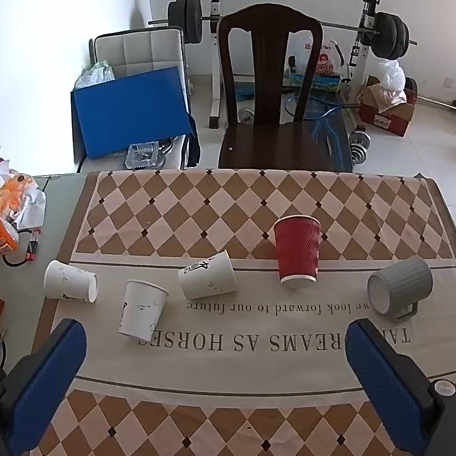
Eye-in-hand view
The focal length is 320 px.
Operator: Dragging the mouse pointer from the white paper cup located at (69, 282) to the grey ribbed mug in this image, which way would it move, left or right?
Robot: Right.
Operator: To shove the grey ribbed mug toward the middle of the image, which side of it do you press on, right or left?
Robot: Right.
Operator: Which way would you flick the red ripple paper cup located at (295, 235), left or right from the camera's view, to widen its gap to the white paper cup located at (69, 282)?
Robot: Right.
